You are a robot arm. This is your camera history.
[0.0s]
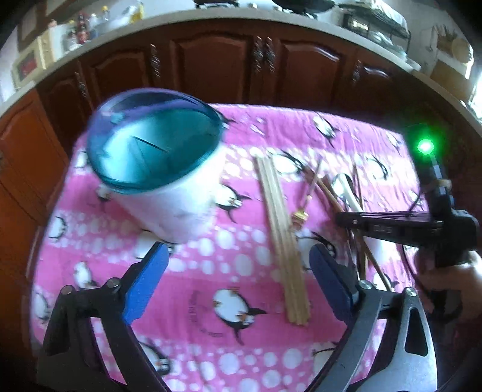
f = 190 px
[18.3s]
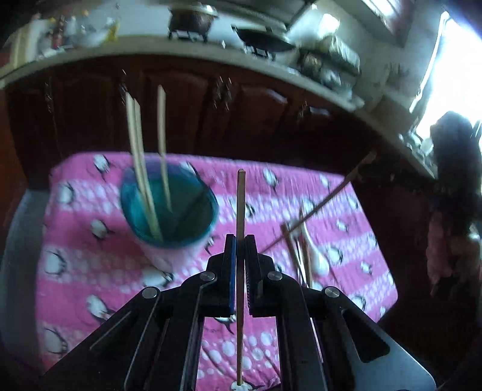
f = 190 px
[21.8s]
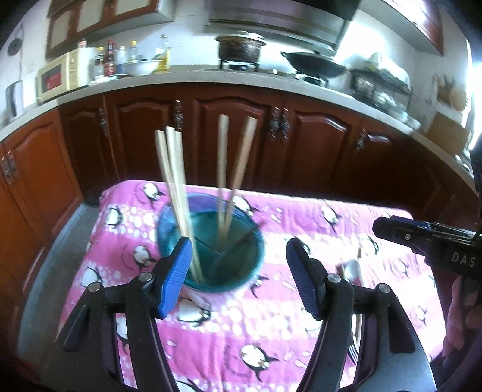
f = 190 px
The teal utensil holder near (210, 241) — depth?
245 millimetres
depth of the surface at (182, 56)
935 millimetres
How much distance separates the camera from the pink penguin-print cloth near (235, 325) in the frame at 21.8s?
223 millimetres
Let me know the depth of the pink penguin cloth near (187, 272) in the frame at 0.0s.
186 millimetres
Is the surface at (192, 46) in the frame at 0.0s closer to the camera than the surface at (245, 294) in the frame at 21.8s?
no
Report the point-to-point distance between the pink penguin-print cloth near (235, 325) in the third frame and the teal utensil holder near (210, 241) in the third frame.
132 millimetres
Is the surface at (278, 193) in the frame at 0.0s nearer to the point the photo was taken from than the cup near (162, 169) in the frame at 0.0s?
no
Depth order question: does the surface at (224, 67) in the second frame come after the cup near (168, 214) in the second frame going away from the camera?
yes
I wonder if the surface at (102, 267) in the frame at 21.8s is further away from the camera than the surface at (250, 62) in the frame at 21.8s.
no
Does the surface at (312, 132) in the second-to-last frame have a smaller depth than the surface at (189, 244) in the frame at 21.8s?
no
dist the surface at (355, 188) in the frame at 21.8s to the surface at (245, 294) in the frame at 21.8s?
949 millimetres
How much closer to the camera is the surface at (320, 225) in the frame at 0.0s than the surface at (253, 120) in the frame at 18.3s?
613 millimetres
